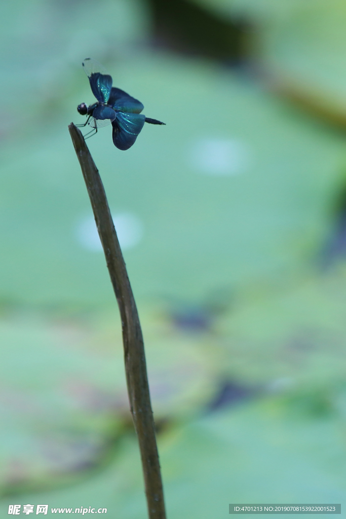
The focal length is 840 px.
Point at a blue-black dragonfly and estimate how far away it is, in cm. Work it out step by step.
Position in the image: (112, 108)
Opposite edges: (82, 63), (134, 142)
Span in the image = √((134 - 82)² + (142 - 63)²) = 95 px
Real span ≈ 3.8 cm
Distance = focal length × real span / span in the image = 840 × 3.8 / 95 = 33.6 cm
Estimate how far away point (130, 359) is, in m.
0.331
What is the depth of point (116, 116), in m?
0.334
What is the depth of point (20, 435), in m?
0.477
